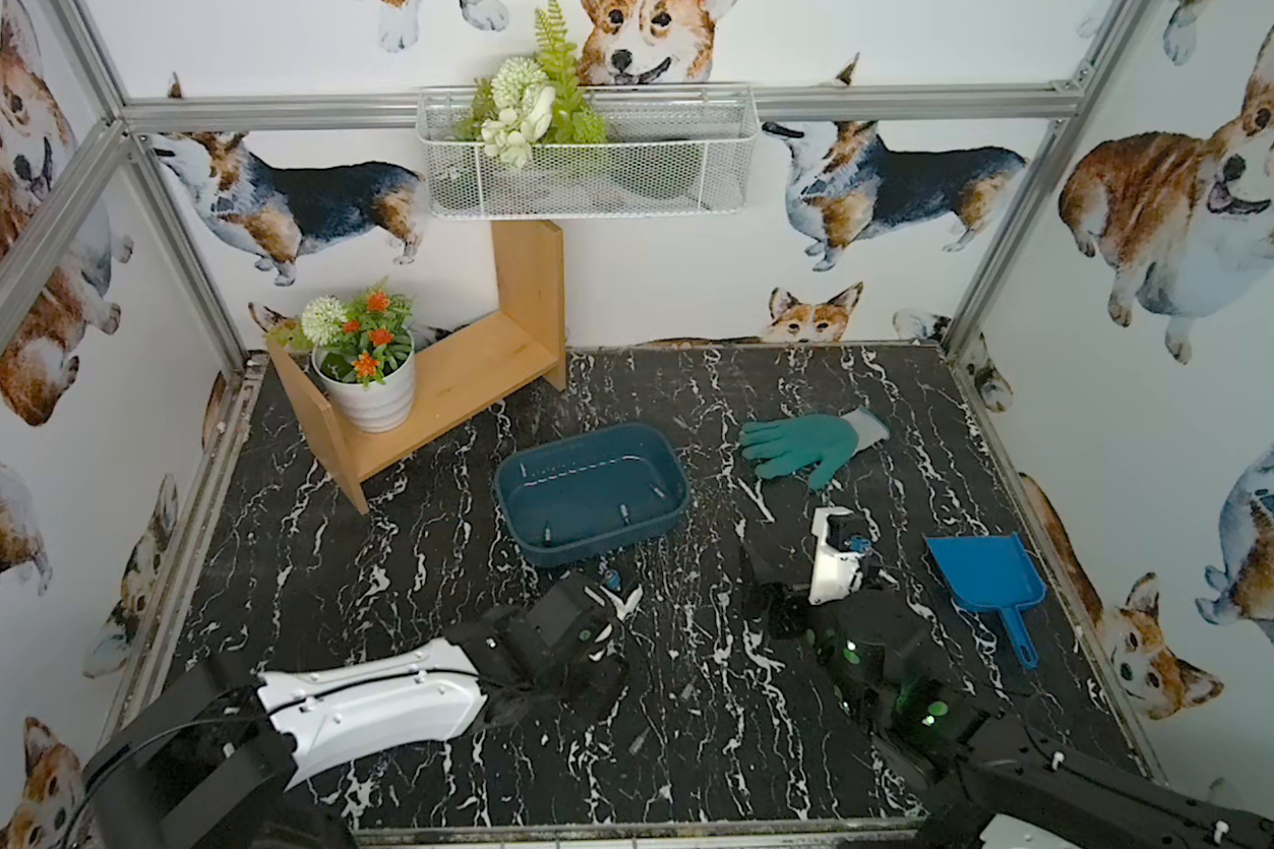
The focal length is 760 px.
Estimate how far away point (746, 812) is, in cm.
80.6
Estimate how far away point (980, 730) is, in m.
0.606
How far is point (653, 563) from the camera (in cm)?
99.6
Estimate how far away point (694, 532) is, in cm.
102.5
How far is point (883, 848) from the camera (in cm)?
77.2
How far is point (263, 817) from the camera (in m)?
0.440
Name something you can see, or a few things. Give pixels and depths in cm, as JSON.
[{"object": "teal plastic storage box", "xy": [562, 496], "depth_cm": 107.6}, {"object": "blue plastic dustpan", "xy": [995, 570], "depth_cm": 97.4}, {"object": "green work glove", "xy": [827, 443], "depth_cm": 110.4}, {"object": "white pot orange flowers", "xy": [363, 357], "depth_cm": 94.3}]
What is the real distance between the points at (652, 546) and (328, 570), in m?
0.427
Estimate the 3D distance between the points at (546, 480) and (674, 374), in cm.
29.0
